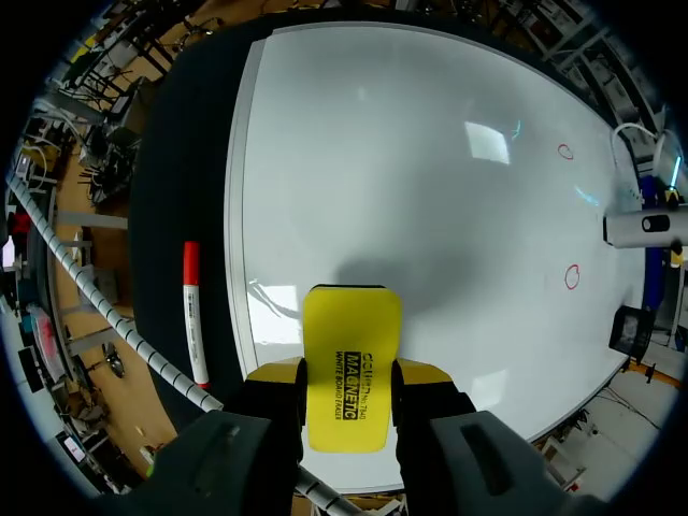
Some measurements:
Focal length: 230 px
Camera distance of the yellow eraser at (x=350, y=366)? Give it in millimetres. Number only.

97

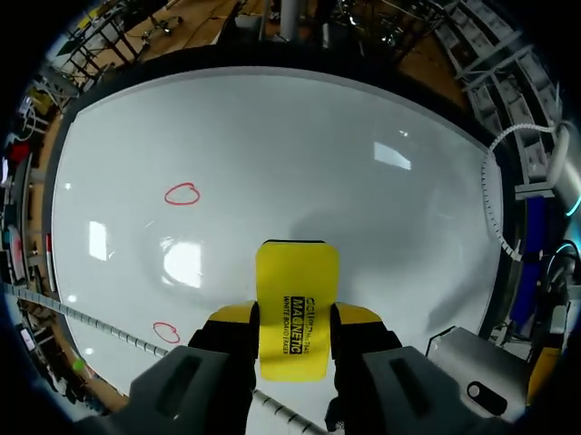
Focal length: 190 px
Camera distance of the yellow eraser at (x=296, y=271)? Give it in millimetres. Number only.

98

